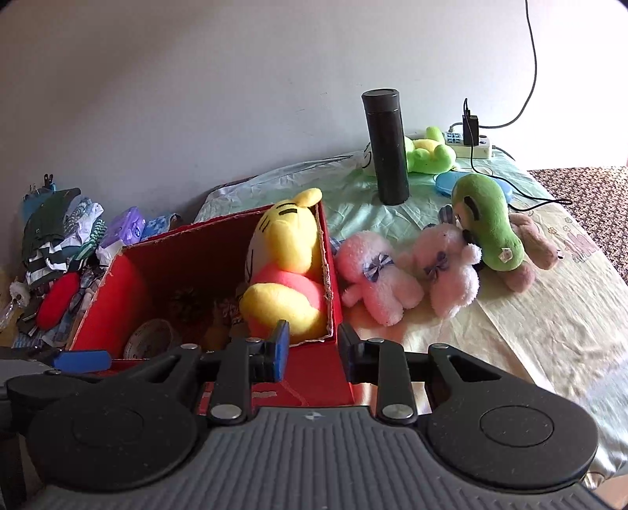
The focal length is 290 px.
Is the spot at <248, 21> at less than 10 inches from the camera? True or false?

false

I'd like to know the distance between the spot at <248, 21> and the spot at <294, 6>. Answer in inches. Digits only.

4.4

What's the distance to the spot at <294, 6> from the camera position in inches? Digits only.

19.1

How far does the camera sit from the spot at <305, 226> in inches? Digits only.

10.7

